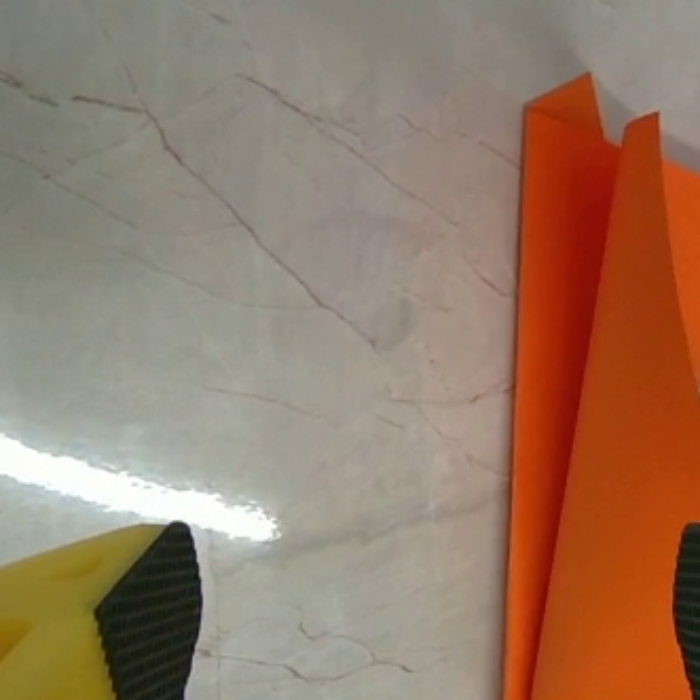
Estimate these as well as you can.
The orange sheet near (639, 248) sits 3 inches from the gripper's fingertips.
